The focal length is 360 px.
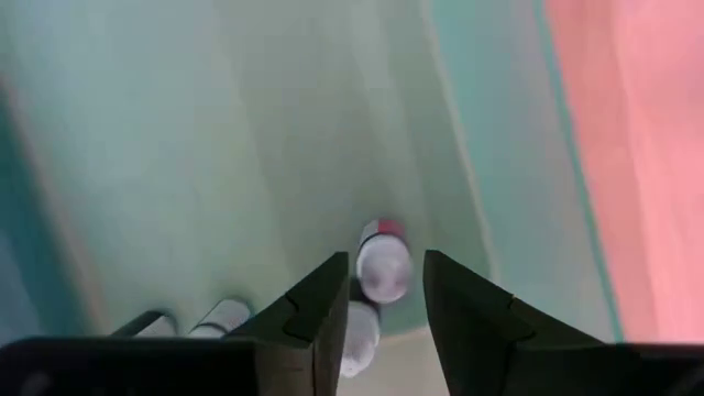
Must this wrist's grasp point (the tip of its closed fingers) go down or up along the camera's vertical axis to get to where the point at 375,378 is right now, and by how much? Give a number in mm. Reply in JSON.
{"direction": "down", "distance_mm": 57}

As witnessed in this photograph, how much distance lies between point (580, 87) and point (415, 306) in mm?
106

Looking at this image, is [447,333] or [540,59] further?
[540,59]

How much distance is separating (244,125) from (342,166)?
42 millimetres

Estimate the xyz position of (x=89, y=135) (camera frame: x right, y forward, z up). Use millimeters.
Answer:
(-109, 145, 27)

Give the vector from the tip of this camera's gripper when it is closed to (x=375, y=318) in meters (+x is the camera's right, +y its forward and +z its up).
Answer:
(-0.003, 0.008, -0.020)

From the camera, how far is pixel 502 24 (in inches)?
5.15

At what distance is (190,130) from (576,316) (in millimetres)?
173

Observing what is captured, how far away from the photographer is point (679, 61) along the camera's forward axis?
0.129 metres

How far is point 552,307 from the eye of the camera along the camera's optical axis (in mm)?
143

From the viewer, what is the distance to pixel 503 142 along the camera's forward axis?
0.447 feet

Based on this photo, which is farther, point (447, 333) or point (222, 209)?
point (222, 209)

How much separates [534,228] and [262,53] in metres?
0.126

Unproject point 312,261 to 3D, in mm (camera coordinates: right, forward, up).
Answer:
(-17, 147, -25)

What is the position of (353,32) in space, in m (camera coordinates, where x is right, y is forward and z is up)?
(-0.001, 0.134, 0.064)

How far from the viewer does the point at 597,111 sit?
0.133m

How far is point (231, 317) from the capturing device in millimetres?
138

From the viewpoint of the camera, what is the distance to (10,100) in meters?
0.144

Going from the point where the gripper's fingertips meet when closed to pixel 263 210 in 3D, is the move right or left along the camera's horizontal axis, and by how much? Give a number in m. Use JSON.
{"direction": "left", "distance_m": 0.047}

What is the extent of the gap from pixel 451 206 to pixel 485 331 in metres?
0.079

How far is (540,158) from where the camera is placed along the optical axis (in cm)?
13.6

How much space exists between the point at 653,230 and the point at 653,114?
44 mm

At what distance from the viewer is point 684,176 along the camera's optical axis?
134 millimetres

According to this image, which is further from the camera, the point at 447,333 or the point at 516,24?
the point at 516,24

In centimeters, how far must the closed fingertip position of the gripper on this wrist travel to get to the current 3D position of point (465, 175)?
5.3
